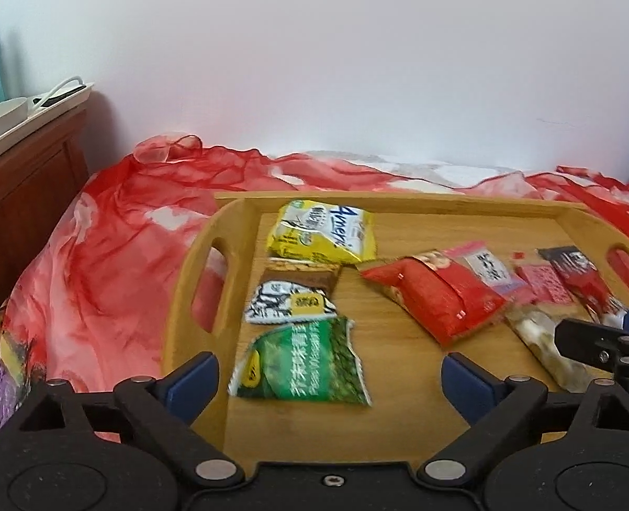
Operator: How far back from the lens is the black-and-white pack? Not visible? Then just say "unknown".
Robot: 233 millimetres
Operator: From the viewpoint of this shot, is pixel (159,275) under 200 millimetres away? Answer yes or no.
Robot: no
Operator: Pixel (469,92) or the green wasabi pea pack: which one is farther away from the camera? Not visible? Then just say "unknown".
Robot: pixel (469,92)
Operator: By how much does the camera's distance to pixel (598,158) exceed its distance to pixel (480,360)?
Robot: 345 millimetres
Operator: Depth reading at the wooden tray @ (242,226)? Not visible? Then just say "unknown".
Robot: 311 millimetres
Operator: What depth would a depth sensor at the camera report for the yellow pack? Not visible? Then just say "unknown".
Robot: 282 millimetres
